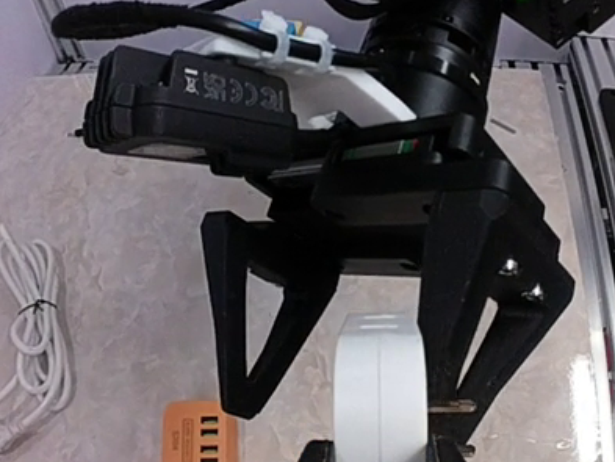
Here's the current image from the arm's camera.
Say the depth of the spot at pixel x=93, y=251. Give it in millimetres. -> 525 mm
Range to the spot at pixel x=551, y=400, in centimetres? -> 37.9 cm
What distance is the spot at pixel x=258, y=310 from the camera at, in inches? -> 18.3 in
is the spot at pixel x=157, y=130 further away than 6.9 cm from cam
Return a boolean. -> true
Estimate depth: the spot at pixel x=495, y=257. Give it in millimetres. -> 138 mm
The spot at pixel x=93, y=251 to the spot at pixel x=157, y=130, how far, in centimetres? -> 44.3 cm
